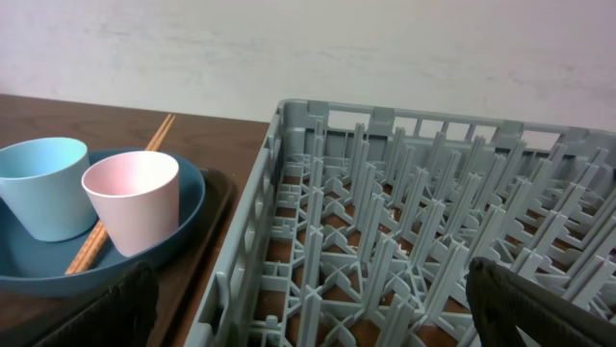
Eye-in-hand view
Prompt: Per the end effector's camera, does it need to go up or down to point at the brown serving tray seen at (22, 307)? Answer in JSON.
Response: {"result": "down"}

Prompt: Need the left-right offset of the large round blue plate seen at (35, 260) wrt the fingertips. In centimetres, please. Roughly is fine. Answer in JSON. Count right as positive.
Response: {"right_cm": -25}

Prompt: How much space is there between your fingertips and the light blue cup seen at (43, 163)? In centimetres, please. Roughly is fine. Answer in JSON.
Response: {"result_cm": 33}

Prompt: Depth reading at the pink cup seen at (131, 182)? In centimetres, please. Roughly is fine. Answer in JSON.
Response: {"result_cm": 30}

